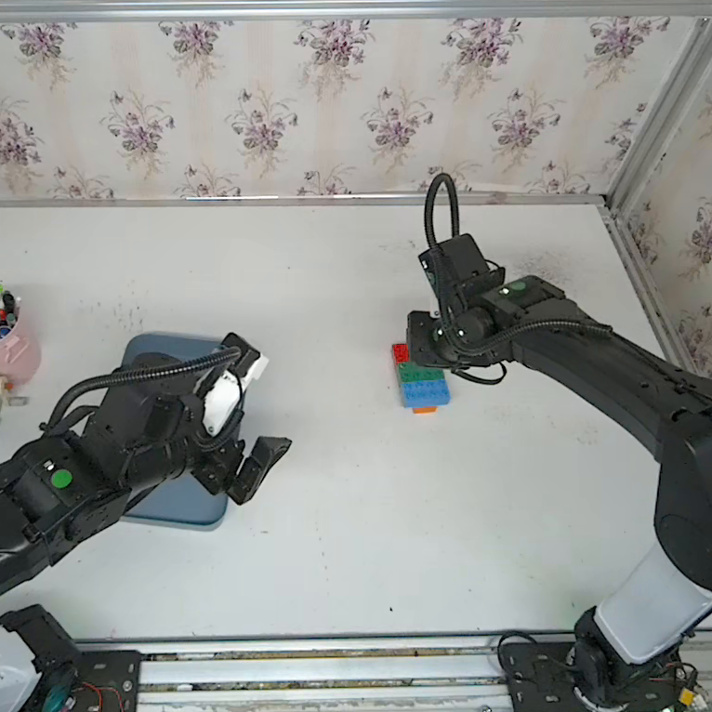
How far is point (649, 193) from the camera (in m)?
1.21
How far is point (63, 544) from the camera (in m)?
0.52
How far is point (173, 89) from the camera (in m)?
1.12
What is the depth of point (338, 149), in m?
1.22
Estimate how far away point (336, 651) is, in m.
0.79
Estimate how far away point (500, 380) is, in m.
0.72
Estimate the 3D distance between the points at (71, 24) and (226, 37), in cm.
23.3
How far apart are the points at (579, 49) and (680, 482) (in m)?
0.80
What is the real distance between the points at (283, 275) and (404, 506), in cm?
41.9
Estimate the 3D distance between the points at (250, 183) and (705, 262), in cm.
75.7
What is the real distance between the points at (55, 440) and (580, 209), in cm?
105.8
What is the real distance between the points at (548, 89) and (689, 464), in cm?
80.8
